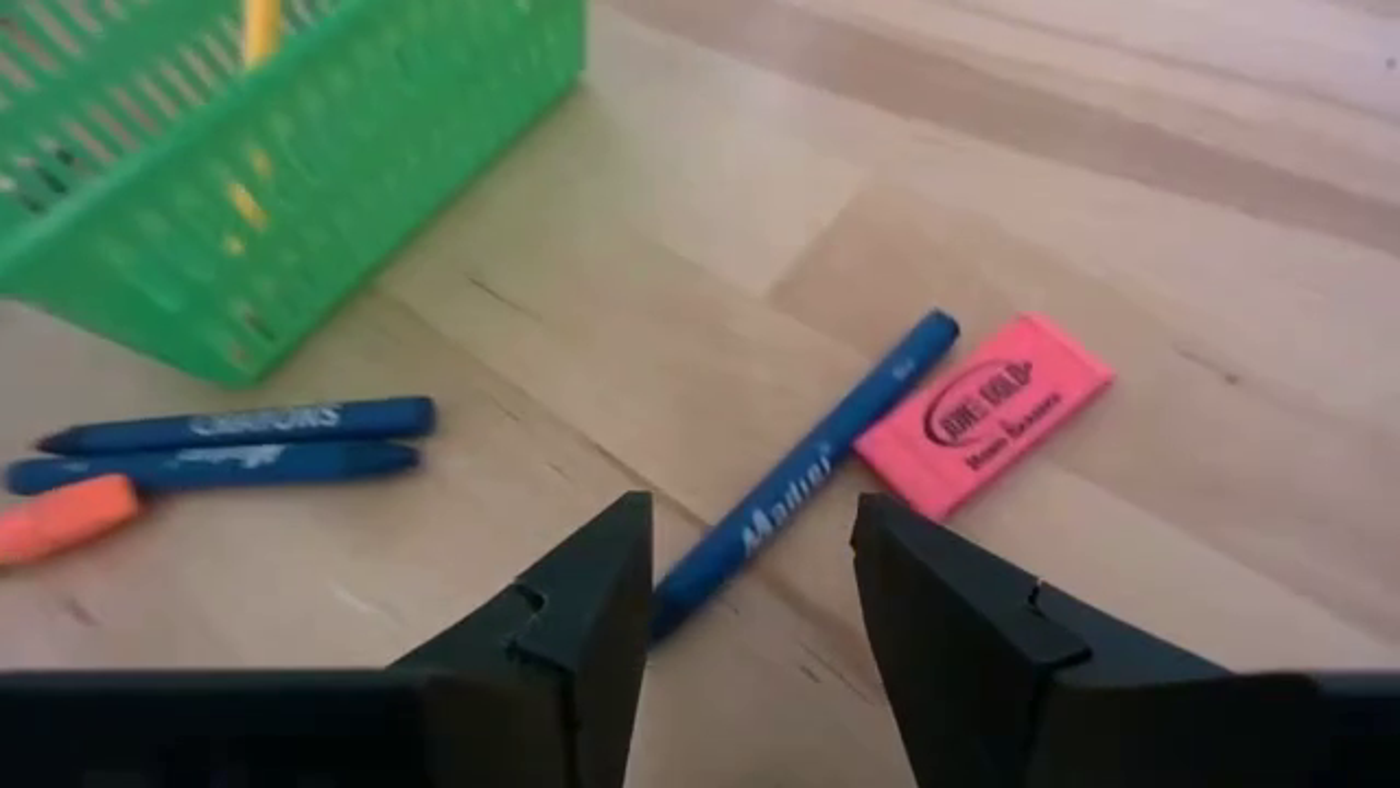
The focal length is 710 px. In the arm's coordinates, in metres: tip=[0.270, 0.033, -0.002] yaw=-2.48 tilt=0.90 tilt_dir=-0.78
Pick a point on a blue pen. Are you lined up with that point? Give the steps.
Blue pen: at (799, 476)
Spot straight below the gripper: (775, 557)
Error right in the picture ≈ 0.005 m
Error up in the picture ≈ 0.013 m
Picture right, in the arm's axes = (cos(yaw), sin(yaw)) = (cos(-2.48), sin(-2.48)) = (-0.789, -0.614)
Picture up, in the arm's axes = (-sin(yaw), cos(yaw)) = (0.614, -0.789)
Move = error right × picture right + error up × picture up = 0.005 × (-0.789, -0.614) + 0.013 × (0.614, -0.789) = (0.004, -0.013) m
Goal = tip + move = (0.270, 0.033) + (0.004, -0.013) = (0.274, 0.020) m
Length of the move = √(0.004² + (-0.013)²) = 0.014 m
Lined up (within 0.02 m)? 0.014 < 0.02, so yes
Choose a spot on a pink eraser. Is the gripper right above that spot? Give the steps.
Pink eraser: at (987, 410)
Spot straight below the gripper: (775, 557)
Error right in the picture ≈ 0.039 m
Error up in the picture ≈ 0.023 m
Picture right, in the arm's axes = (cos(yaw), sin(yaw)) = (cos(-2.48), sin(-2.48)) = (-0.789, -0.614)
Picture up, in the arm's axes = (-sin(yaw), cos(yaw)) = (0.614, -0.789)
Move = error right × picture right + error up × picture up = 0.039 × (-0.789, -0.614) + 0.023 × (0.614, -0.789) = (-0.017, -0.042) m
Goal = tip + move = (0.270, 0.033) + (-0.017, -0.042) = (0.253, -0.009) m
Length of the move = √((-0.017)² + (-0.042)²) = 0.045 m
Lined up (within 0.02 m)? 0.045 ≥ 0.02, so no
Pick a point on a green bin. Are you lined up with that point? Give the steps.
Green bin: at (287, 152)
Spot straight below the gripper: (775, 557)
Error right in the picture ≈ -0.087 m
Error up in the picture ≈ 0.069 m
Picture right, in the arm's axes = (cos(yaw), sin(yaw)) = (cos(-2.48), sin(-2.48)) = (-0.789, -0.614)
Picture up, in the arm's axes = (-sin(yaw), cos(yaw)) = (0.614, -0.789)
Move = error right × picture right + error up × picture up = -0.087 × (-0.789, -0.614) + 0.069 × (0.614, -0.789) = (0.111, -0.001) m
Goal = tip + move = (0.270, 0.033) + (0.111, -0.001) = (0.381, 0.032) m
Length of the move = √(0.111² + (-0.001)²) = 0.111 m
Lined up (within 0.02 m)? 0.111 ≥ 0.02, so no
